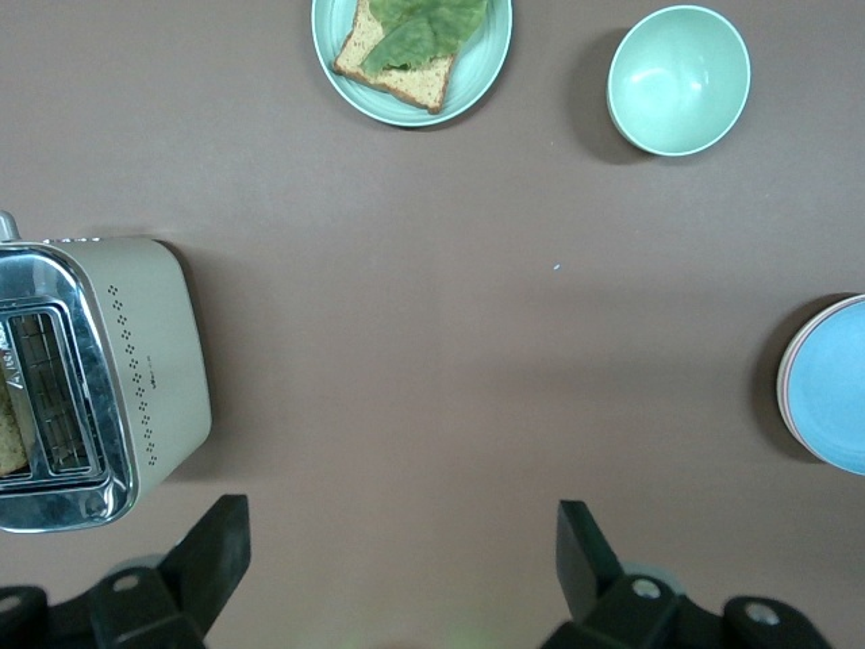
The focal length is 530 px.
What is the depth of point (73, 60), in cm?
54.5
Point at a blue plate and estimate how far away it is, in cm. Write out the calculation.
Position in the image: (821, 377)
Edges: (821, 313), (821, 459)
Apparent size = 459 - 313 = 146 px
True size ~ 16.4 cm
Depth = focal length * true size / apparent size = 530 * 16.4 / 146 = 59.5 cm
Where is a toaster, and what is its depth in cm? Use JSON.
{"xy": [106, 402], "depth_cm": 43.6}
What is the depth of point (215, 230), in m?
0.58
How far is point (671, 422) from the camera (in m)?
0.61
